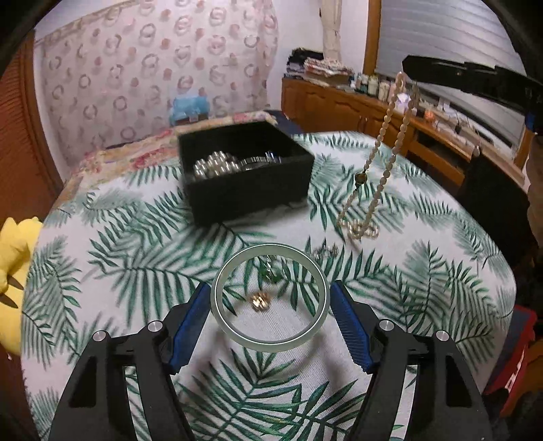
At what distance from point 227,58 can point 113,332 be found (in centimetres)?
215.2

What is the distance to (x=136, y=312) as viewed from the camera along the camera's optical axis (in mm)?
136

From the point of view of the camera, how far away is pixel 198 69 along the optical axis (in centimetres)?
140.3

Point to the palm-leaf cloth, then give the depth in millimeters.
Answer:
[136, 254], 174 millimeters

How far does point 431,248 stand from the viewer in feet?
0.64

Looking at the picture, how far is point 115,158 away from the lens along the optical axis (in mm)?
921

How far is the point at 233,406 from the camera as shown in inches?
3.89

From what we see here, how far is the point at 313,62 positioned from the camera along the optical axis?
132.3cm

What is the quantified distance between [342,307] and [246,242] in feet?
0.38

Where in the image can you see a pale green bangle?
(271, 250)

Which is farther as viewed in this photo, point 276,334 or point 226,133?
point 226,133

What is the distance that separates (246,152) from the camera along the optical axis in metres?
0.29

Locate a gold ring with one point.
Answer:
(260, 300)

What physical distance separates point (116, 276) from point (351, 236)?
0.24 meters

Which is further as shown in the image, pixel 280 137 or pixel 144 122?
pixel 144 122

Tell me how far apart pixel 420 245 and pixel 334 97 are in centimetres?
160.1

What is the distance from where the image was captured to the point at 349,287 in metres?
0.17

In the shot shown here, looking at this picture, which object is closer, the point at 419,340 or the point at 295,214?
the point at 419,340

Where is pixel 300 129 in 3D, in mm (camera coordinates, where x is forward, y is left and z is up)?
(1178, -181, 626)

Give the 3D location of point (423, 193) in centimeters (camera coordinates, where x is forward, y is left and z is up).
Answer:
(27.2, -25.0, 6.1)

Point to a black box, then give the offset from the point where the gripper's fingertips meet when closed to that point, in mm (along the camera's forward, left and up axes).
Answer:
[251,200], offset (73, 19, 64)
